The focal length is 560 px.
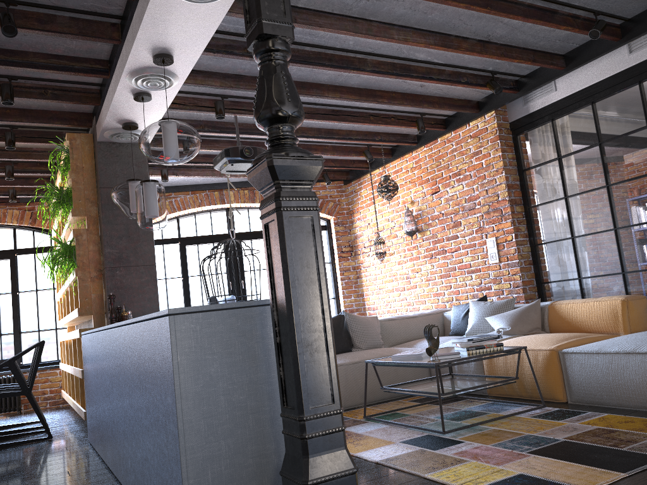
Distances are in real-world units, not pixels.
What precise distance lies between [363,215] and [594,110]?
3.49 meters

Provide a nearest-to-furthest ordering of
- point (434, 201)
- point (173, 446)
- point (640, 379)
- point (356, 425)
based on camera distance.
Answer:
1. point (173, 446)
2. point (640, 379)
3. point (356, 425)
4. point (434, 201)

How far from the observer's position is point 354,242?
26.2 ft

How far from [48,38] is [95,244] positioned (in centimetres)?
172

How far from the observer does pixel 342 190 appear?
26.7 ft

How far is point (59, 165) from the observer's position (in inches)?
190

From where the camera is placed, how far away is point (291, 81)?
1849 millimetres

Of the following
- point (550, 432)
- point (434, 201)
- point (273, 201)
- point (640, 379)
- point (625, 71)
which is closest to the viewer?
point (273, 201)

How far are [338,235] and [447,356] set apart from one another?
4.70m

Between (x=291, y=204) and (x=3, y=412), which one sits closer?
(x=291, y=204)

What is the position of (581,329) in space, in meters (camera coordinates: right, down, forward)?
(2.02, 0.65, 4.40)

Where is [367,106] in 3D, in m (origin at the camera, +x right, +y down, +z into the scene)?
(0.43, -1.37, 5.51)

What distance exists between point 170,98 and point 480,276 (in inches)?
141

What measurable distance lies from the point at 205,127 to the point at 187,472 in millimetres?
4088

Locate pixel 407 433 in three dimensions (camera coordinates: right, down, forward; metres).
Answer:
(0.50, 1.11, 3.32)

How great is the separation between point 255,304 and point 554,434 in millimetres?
1869

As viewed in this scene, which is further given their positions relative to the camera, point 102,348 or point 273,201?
point 102,348

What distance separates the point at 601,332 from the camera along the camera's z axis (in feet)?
14.0

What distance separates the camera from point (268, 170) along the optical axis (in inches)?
68.2

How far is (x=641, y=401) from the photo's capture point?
323 cm

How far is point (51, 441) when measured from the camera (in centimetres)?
453

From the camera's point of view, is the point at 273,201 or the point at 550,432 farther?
the point at 550,432

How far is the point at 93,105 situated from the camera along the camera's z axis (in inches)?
175
